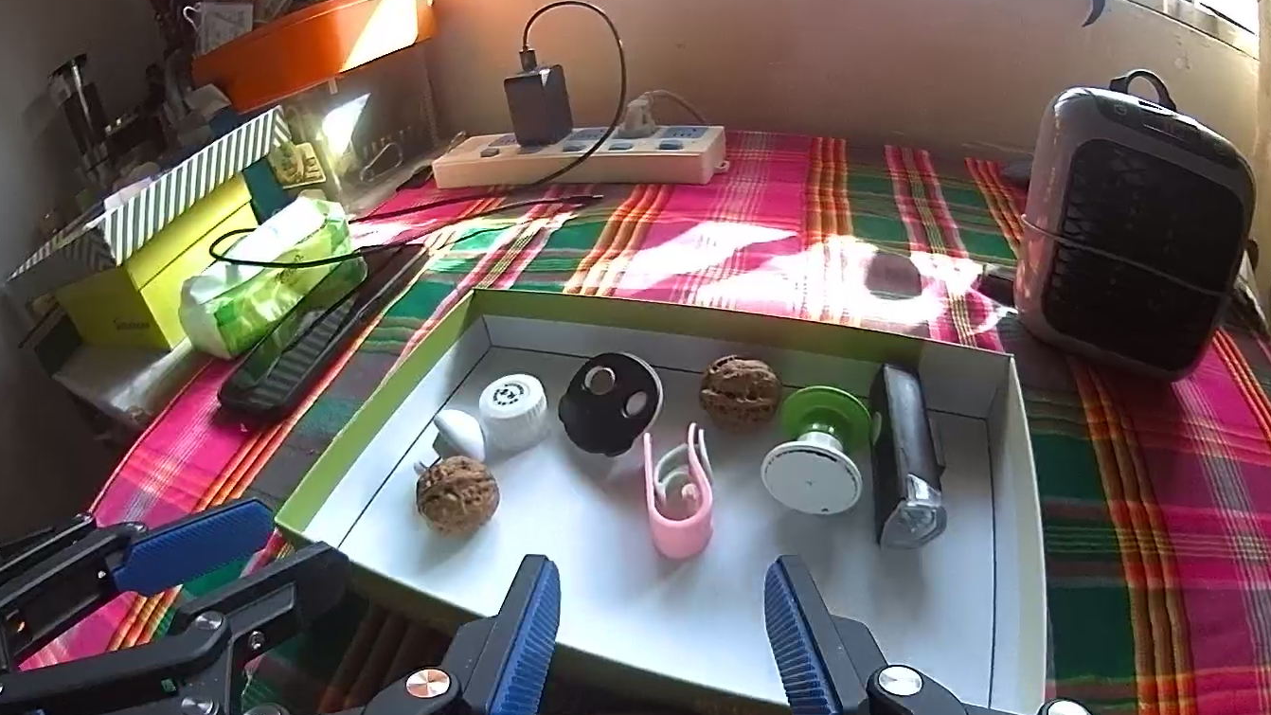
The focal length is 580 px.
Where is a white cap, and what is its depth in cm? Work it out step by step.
Position in the image: (510, 406)
Edges: (481, 421), (546, 405)
Size in pixels = √((546 - 481)² + (421 - 405)²) = 67 px
True size ≈ 2.6 cm
Distance from the camera = focal length × true size / size in pixels = 580 × 2.6 / 67 = 22.5 cm
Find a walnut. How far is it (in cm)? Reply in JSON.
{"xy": [458, 491], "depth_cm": 19.0}
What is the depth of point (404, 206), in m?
0.46
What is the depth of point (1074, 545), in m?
0.17
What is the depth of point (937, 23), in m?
0.38
